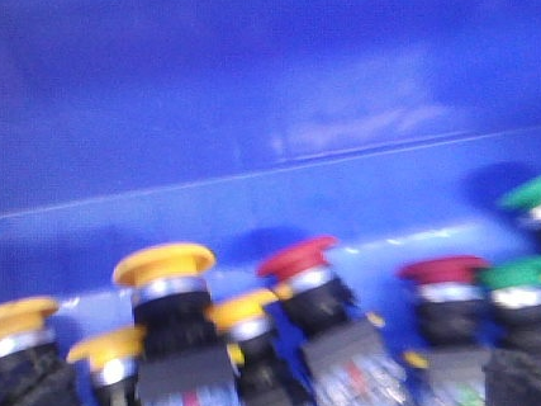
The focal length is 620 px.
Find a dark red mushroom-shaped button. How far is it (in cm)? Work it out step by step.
Position in the image: (456, 268)
Opposite edges: (398, 271), (478, 269)
Size in the image = √((478 - 398)² + (271 - 269)²) = 80 px
Actual size ≈ 3.3 cm
Distance from the camera = focal length · actual size / size in the image = 620 · 3.3 / 80 = 25.6 cm
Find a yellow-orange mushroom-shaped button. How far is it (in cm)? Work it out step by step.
Position in the image: (172, 260)
Opposite edges: (113, 273), (212, 253)
Size in the image = √((212 - 113)² + (273 - 253)²) = 101 px
Actual size ≈ 3.6 cm
Distance from the camera = focal length · actual size / size in the image = 620 · 3.6 / 101 = 22.1 cm
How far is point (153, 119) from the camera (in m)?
0.224
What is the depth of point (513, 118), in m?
0.287
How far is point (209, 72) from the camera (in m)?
0.202
